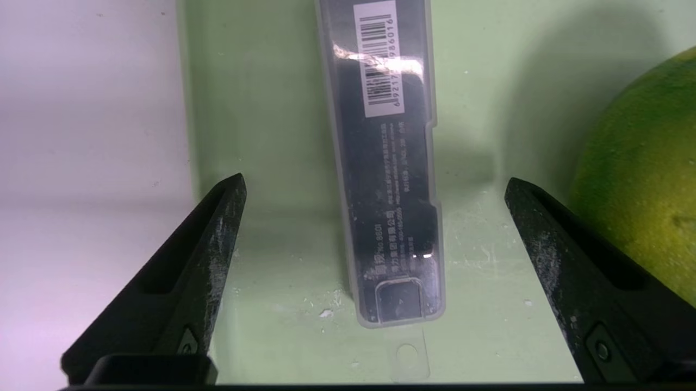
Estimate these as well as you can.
From the lens, the spot at 194,166 is about 13.6 centimetres away.
From the lens, the spot at 591,222 is about 10.5 centimetres away.
The distance from the camera to the spot at 446,283 is 15.1 centimetres.
Along the optical axis, the spot at 89,151 is offset behind the spot at 631,221 by 3.8 centimetres.
The depth of the spot at 437,253 is 13.4 centimetres.
